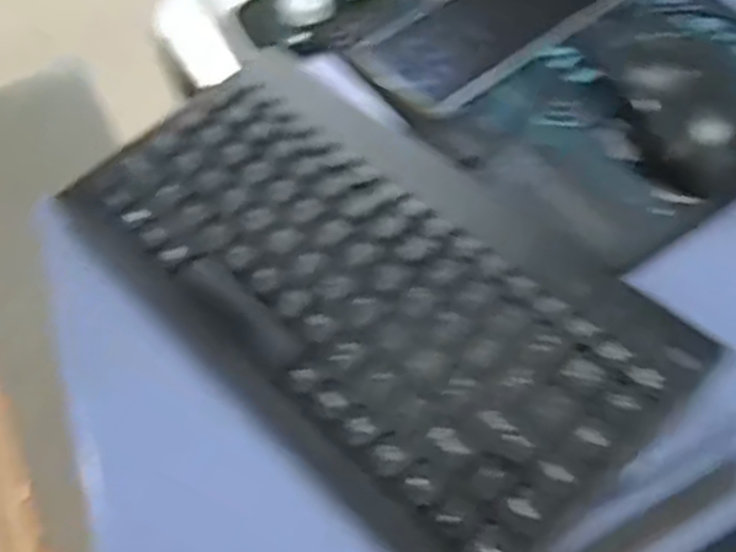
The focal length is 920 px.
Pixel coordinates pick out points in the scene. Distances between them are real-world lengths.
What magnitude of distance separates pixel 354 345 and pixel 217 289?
7.4 cm

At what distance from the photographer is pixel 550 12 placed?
52.3 centimetres

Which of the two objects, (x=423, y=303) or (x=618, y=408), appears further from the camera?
(x=423, y=303)

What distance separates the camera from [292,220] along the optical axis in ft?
1.40

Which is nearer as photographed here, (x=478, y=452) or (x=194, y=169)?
(x=478, y=452)

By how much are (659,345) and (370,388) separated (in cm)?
11.8

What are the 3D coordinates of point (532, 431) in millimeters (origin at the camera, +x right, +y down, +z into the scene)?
(63, 59, 351)

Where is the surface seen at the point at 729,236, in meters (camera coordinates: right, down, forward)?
(0.169, -0.018, 0.424)

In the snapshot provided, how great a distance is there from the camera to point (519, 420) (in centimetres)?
35.5

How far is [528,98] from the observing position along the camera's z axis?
1.611 feet

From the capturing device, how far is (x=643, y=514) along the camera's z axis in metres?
0.35

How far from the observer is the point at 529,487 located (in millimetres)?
339

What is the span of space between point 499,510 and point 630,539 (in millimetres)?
51

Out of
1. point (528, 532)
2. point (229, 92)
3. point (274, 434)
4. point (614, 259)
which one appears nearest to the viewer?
point (528, 532)

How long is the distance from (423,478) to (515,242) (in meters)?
0.12

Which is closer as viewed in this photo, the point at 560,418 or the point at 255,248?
the point at 560,418

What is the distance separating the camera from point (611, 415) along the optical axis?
1.158 ft

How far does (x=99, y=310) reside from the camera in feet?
1.39

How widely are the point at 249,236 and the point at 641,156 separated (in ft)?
0.66

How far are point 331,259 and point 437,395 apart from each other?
0.08m

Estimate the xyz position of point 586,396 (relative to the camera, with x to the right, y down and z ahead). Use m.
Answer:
(0.085, 0.047, 0.358)

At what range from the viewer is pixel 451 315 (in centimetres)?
38.6

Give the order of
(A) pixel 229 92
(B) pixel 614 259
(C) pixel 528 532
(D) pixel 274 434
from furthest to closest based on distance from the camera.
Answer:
(A) pixel 229 92
(B) pixel 614 259
(D) pixel 274 434
(C) pixel 528 532
